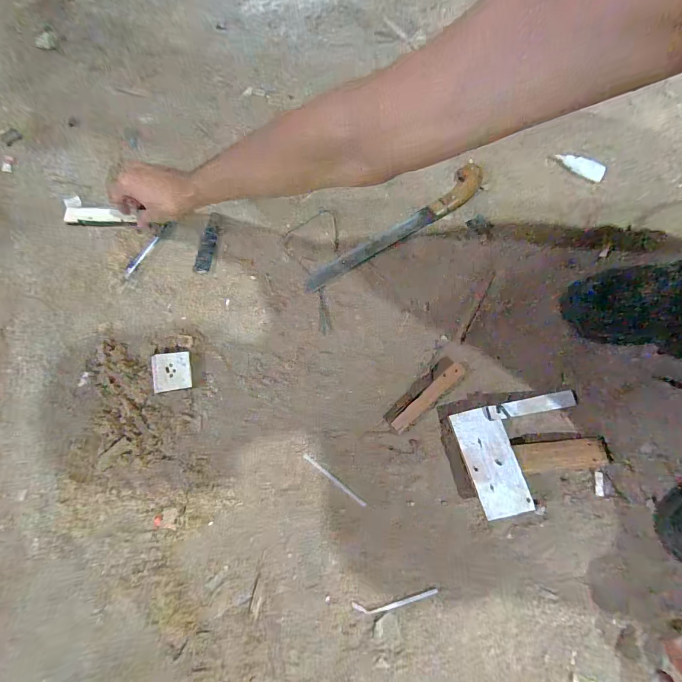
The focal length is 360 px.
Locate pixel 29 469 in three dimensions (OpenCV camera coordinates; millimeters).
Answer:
(-390, 161, 445)

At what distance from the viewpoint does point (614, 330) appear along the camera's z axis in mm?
483

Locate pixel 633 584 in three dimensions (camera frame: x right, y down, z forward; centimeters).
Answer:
(34.7, 28.9, 42.2)

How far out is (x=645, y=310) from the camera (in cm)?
47.4

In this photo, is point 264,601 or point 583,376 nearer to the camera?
point 264,601

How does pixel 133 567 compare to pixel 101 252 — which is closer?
pixel 133 567

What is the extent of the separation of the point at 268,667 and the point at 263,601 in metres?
0.065

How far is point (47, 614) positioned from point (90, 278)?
1.380 ft

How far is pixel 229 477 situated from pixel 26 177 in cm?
58.2

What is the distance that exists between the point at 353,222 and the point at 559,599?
55.4 centimetres

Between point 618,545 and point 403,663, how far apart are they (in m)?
0.293

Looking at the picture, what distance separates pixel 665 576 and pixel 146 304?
745 millimetres

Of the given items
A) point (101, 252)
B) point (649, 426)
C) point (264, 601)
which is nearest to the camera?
point (264, 601)

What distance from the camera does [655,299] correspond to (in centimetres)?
47.1

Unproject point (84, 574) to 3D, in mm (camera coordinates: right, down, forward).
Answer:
(-298, 271, 413)

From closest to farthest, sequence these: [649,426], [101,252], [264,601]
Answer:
[264,601] < [649,426] < [101,252]

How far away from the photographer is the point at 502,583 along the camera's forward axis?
0.423 metres

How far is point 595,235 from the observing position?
50.7 cm

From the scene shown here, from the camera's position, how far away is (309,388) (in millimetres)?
479

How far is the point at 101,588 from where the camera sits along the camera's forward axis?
40.9cm

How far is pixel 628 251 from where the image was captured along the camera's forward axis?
48.8cm

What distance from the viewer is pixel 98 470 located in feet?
1.456

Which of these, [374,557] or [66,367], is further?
[66,367]
